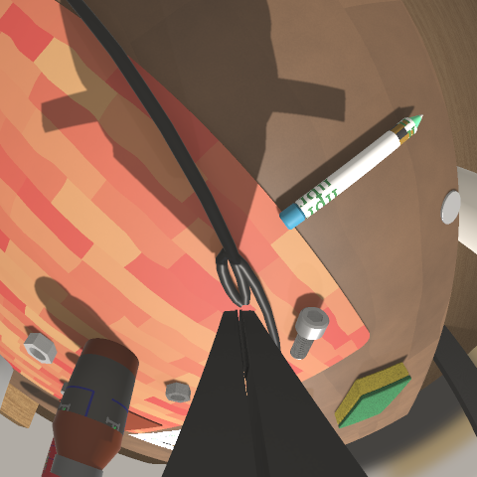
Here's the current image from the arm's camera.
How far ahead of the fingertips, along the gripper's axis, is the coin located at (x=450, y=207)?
It's 29mm.

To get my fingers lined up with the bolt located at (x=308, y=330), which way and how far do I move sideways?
From here, 42mm to the right.

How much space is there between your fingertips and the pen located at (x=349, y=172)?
Something like 77mm.

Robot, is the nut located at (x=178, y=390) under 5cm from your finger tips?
no

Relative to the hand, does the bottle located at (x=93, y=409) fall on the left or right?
Should be left.

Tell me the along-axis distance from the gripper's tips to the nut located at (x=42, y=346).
18mm ahead.

